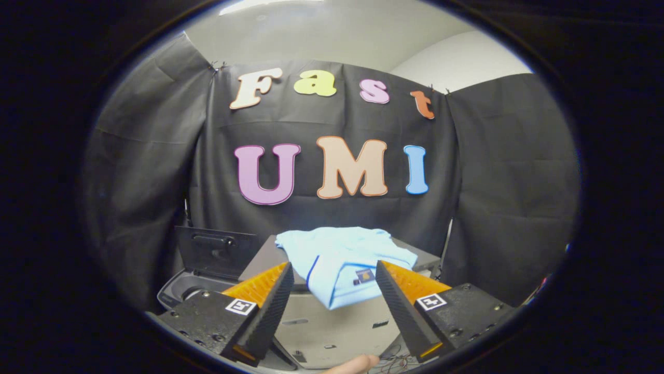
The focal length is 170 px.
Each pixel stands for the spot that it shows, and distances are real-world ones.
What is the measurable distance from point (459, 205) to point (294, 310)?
1.138m

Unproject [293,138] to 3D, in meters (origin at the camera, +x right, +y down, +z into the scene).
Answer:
(-0.186, -0.277, 0.692)

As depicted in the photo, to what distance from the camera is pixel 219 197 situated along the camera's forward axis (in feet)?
2.208

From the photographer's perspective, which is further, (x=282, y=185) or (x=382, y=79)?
(x=382, y=79)

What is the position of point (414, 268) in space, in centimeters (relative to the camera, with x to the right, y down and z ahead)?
(14.4, 15.8, 26.1)

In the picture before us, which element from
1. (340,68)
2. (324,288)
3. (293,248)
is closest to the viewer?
(324,288)

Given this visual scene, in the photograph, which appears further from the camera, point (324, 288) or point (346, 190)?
point (346, 190)

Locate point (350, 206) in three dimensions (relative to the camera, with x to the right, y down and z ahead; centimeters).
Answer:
(6.5, 6.5, 75.6)

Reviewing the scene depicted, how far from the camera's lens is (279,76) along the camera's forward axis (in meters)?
0.668

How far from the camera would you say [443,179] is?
2.768ft

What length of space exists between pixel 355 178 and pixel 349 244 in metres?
0.428

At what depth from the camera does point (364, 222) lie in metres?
0.775

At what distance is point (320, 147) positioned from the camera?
70.0cm

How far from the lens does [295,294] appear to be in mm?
225

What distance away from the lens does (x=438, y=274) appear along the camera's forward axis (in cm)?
101.0

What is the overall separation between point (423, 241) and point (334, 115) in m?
0.901

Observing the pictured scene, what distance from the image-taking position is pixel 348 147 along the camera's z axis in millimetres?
733

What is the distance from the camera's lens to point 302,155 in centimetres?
69.9

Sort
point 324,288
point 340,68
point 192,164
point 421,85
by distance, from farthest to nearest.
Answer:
point 421,85 > point 340,68 > point 192,164 > point 324,288

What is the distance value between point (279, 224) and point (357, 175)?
1.416ft

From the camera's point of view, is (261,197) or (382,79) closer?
(261,197)

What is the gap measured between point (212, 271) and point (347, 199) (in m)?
0.668

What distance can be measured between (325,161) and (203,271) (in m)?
0.725
